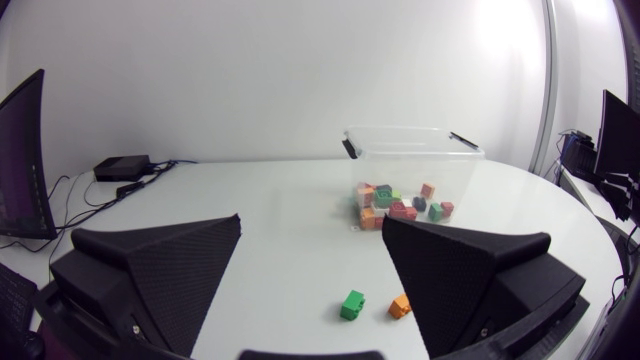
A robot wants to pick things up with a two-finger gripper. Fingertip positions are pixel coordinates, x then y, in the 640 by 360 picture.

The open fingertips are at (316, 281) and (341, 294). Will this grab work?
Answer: No

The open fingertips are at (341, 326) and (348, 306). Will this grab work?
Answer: No

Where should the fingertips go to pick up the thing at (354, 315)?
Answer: [[338, 303], [367, 315]]

